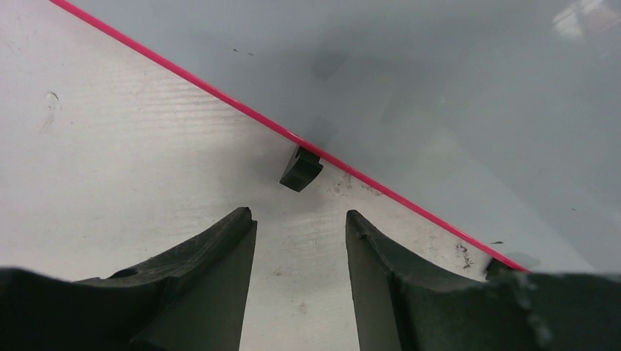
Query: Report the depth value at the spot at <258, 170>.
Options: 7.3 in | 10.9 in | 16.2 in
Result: 7.3 in
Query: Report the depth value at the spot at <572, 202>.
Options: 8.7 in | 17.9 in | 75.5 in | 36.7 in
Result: 8.7 in
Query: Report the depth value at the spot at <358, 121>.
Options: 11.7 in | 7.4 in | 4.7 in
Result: 7.4 in
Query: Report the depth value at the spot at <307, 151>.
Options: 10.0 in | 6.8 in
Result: 6.8 in
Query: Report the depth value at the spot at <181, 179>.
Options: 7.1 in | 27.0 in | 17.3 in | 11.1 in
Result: 7.1 in
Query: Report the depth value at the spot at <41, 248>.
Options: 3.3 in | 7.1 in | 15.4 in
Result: 7.1 in
